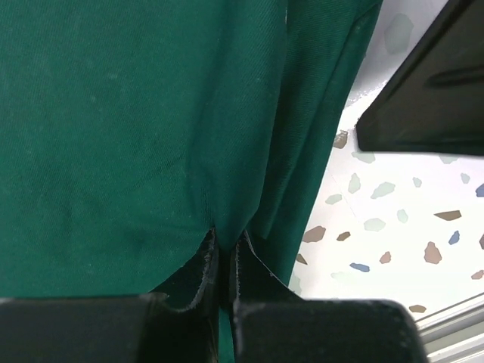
[request] lateral offset of the green cloth at x=162, y=121 from the gripper fingers? Answer in mm. Answer in JSON. Count right as positive.
[reply] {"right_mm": -39}
[request] Tool tip moves 110 mm along its heading. Still short of the green cloth at x=162, y=121 afterwards? Answer in JSON.
[reply] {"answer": false}
